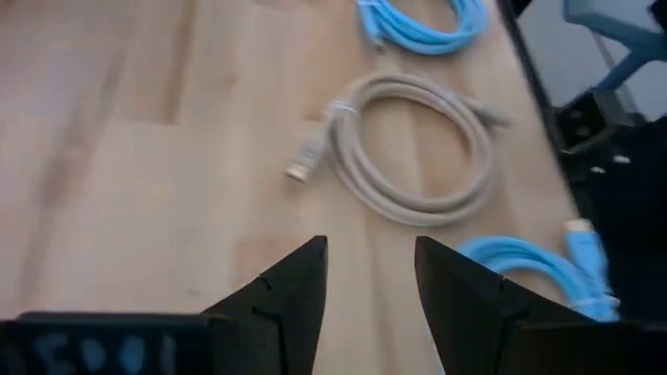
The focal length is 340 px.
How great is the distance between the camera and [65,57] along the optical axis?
235 mm

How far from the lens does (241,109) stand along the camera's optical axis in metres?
0.252

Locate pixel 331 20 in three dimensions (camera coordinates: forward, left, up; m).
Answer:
(0.323, 0.004, 0.165)

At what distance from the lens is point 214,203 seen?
8.45 inches

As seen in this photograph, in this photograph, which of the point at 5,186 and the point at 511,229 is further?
the point at 511,229

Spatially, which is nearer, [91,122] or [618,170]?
[91,122]

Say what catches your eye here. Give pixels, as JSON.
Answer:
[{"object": "beige coiled HDMI cable", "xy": [417, 147]}]

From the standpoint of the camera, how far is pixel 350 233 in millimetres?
228

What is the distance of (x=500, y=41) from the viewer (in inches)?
14.87

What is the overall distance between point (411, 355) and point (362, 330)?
0.110 ft

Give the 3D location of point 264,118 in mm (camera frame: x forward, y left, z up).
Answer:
(254, 54, 55)

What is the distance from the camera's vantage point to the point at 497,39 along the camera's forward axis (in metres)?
0.377

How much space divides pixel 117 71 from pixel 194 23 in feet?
0.252

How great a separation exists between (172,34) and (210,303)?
0.701 ft

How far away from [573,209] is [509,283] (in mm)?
274

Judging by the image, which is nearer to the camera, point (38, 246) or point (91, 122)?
point (38, 246)

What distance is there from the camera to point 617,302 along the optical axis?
246mm

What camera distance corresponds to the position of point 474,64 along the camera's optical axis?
0.346 meters
